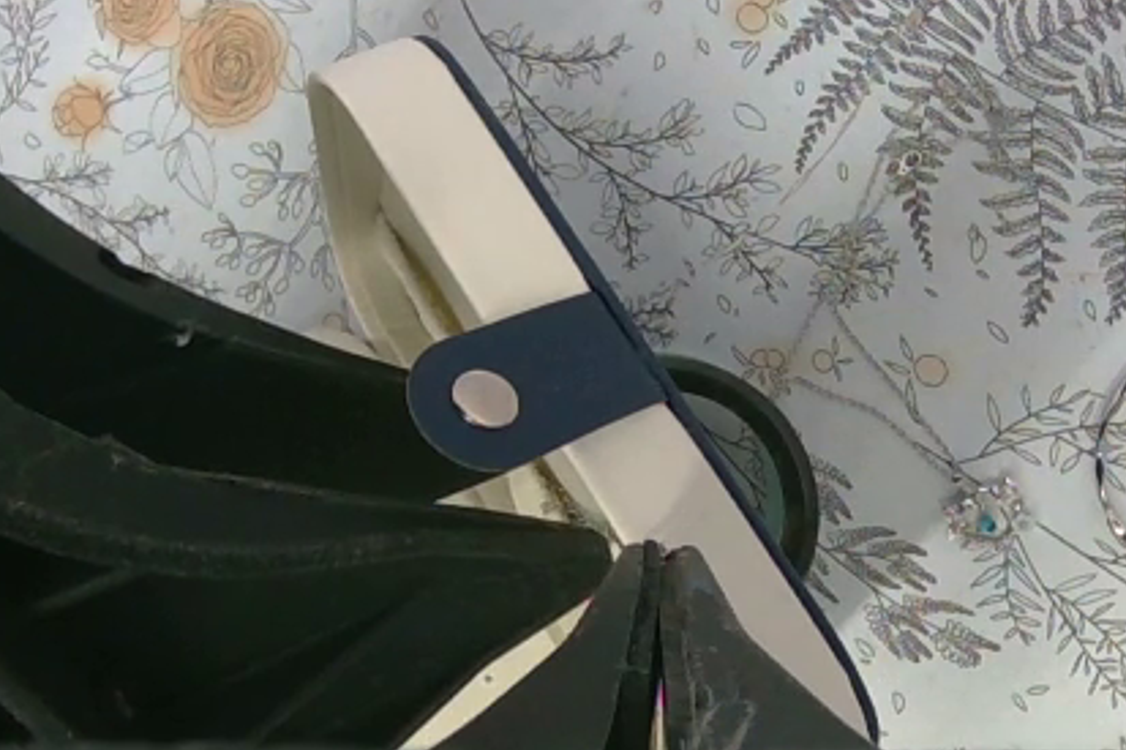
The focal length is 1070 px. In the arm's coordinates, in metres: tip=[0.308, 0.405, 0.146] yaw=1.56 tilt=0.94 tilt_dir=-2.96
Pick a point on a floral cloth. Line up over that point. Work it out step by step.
Floral cloth: pixel (936, 88)
Where the gripper would land: (794, 530)
Gap right in the image ≈ 0.036 m
Gap up in the image ≈ 0.114 m
Image right, in the arm's axes = (cos(yaw), sin(yaw)) = (cos(1.56), sin(1.56)) = (0.011, 1.000)
Image up, in the arm's axes = (-sin(yaw), cos(yaw)) = (-1.000, 0.011)
Move = gap right × image right + gap up × image up = 0.036 × (0.011, 1.000) + 0.114 × (-1.000, 0.011) = (-0.114, 0.037) m
New position = tip + move = (0.308, 0.405) + (-0.114, 0.037) = (0.194, 0.442) m
Length of the move = √((-0.114)² + 0.037²) = 0.120 m
Already lined up (within 0.02 m)? 0.120 ≥ 0.02, so no
